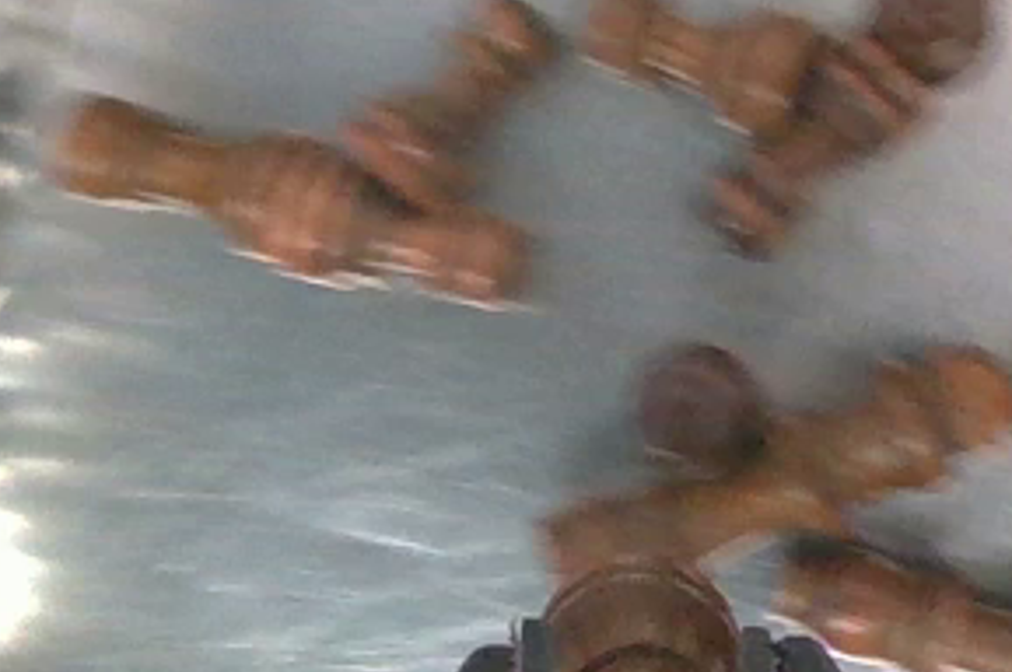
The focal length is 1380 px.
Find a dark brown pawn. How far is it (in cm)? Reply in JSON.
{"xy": [411, 138], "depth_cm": 16.0}
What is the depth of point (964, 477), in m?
0.162
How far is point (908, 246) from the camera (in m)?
0.165
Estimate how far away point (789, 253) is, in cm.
16.7
